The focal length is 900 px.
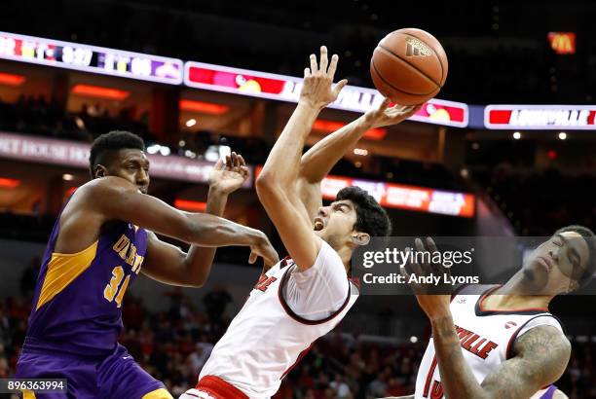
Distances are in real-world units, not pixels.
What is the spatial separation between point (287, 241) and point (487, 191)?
2210 cm

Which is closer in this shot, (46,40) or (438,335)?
(438,335)

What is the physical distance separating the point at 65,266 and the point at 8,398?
6.78 m

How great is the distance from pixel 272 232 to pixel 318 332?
1950 centimetres

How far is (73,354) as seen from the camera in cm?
422

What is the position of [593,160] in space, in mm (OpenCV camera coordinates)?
(9665, -1290, 29328)

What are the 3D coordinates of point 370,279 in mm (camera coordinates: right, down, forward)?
(437, 484, 5402)

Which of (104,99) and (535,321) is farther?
(104,99)

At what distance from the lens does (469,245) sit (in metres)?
5.57

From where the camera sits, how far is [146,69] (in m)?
21.4

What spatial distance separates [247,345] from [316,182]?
113 cm

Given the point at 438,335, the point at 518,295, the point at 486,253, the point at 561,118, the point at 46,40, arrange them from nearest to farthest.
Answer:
the point at 438,335 → the point at 518,295 → the point at 486,253 → the point at 46,40 → the point at 561,118

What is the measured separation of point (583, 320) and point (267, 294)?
59.6 ft

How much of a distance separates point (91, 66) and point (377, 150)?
1178 centimetres

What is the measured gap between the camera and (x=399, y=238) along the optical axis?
500 cm

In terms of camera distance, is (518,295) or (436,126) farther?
(436,126)

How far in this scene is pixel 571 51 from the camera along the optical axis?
103ft

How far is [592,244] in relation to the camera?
4.45 m

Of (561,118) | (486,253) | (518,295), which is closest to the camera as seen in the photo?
(518,295)

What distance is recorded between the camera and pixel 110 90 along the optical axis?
26266 millimetres

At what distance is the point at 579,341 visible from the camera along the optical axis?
762 inches

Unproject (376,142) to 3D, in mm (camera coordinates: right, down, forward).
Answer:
(2607, -1895, 29828)

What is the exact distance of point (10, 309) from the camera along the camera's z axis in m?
15.7
